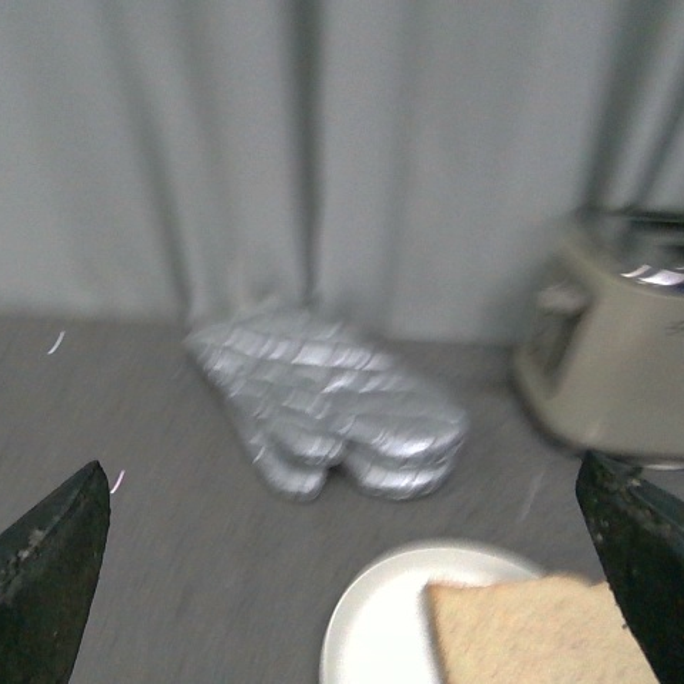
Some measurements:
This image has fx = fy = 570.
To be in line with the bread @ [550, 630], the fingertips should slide 6.1 in right.
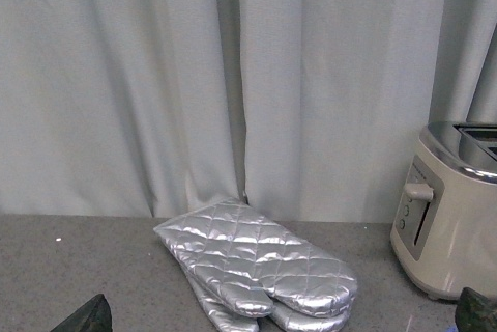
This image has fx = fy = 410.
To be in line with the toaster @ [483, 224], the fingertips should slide 10.0 in right.
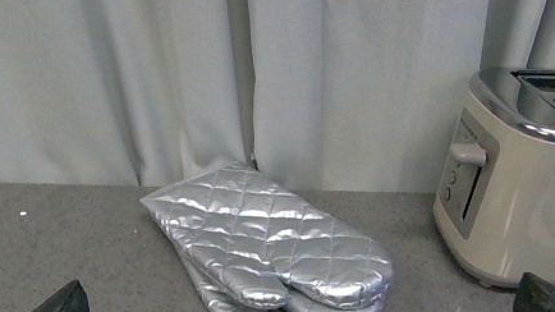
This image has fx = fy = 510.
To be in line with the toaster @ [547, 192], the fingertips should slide 10.0 in right.
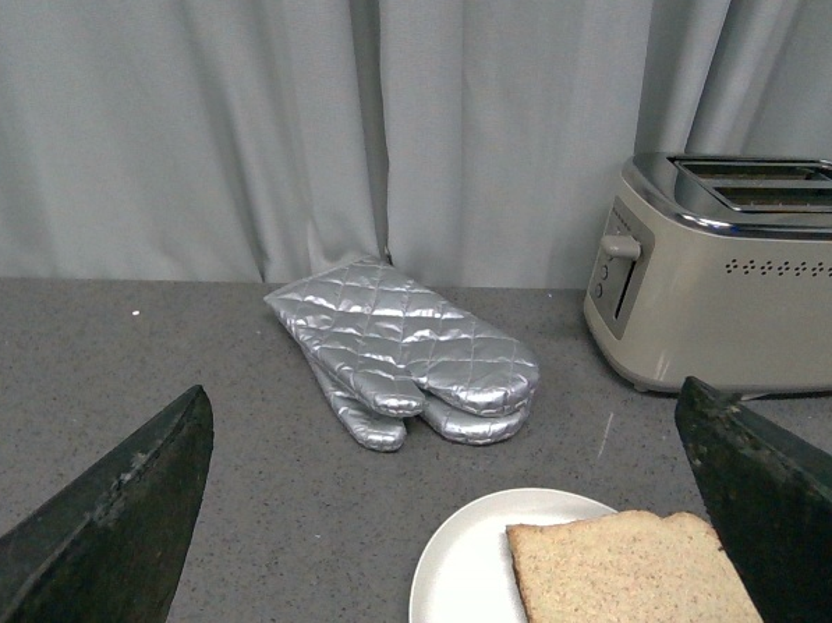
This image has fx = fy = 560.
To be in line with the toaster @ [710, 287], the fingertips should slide 9.8 in right.
